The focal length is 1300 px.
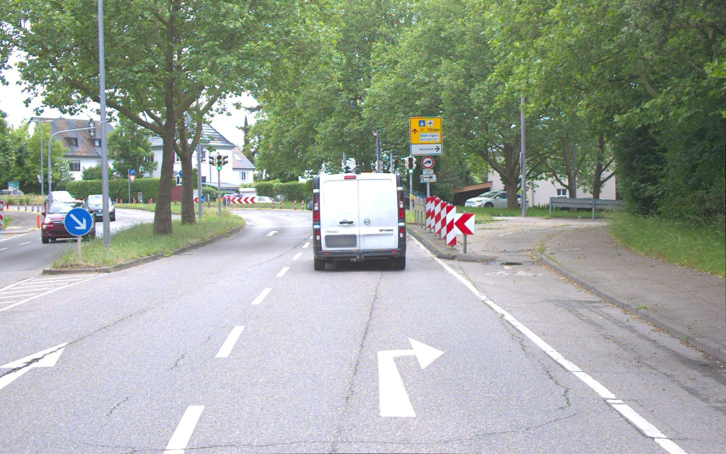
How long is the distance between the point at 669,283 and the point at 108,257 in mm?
12758

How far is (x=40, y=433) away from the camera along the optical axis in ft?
28.2

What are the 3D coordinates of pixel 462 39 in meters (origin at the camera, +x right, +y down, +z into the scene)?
(6.24, -11.15, 79.68)

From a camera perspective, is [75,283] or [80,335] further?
[75,283]

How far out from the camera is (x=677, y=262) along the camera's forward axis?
80.4ft

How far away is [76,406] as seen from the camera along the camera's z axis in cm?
963

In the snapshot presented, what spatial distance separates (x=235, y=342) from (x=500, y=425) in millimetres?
5294

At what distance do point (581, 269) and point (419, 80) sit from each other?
5595 centimetres

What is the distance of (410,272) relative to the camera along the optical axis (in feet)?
81.6

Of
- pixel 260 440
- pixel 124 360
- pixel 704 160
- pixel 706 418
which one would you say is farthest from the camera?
pixel 704 160

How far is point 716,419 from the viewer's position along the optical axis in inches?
361

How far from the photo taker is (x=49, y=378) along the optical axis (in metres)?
11.1

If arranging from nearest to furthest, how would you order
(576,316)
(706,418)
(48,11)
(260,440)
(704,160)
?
(260,440) → (706,418) → (576,316) → (704,160) → (48,11)

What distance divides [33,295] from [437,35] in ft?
198

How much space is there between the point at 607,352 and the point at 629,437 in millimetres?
4473

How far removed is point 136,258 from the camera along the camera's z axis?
29.4 m

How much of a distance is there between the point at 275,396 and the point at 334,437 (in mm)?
1622

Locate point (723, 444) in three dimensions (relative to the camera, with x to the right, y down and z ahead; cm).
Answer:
(232, 141, 829)

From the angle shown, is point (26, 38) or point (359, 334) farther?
point (26, 38)

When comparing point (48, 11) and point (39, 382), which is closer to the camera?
point (39, 382)

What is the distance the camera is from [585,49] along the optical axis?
2924 centimetres

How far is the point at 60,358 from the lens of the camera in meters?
12.4

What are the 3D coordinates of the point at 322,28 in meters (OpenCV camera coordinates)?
(-1.17, -5.88, 39.64)
